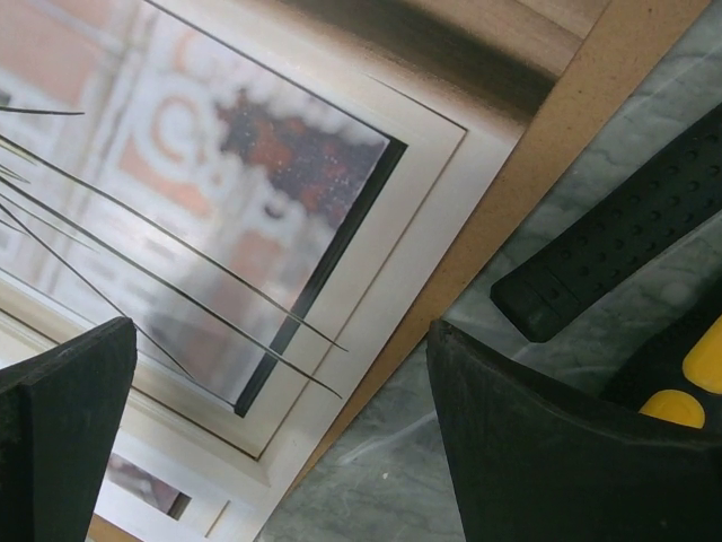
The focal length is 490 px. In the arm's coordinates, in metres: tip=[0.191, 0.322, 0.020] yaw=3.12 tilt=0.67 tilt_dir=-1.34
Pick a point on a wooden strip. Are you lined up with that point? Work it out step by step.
Wooden strip: pixel (641, 25)
Spot straight below the gripper: (285, 319)
Error right in the picture ≈ 0.094 m
Error up in the picture ≈ 0.084 m
Picture right, in the arm's axes = (cos(yaw), sin(yaw)) = (cos(3.12), sin(3.12)) = (-1.000, 0.022)
Picture up, in the arm's axes = (-sin(yaw), cos(yaw)) = (-0.022, -1.000)
Move = error right * picture right + error up * picture up = 0.094 * (-1.000, 0.022) + 0.084 * (-0.022, -1.000) = (-0.096, -0.082) m
New position = tip + move = (0.191, 0.322) + (-0.096, -0.082) = (0.095, 0.240) m
Distance to move = sqrt((-0.096)^2 + (-0.082)^2) = 0.126 m
Lined up (within 0.02 m)? 0.126 >= 0.02, so no
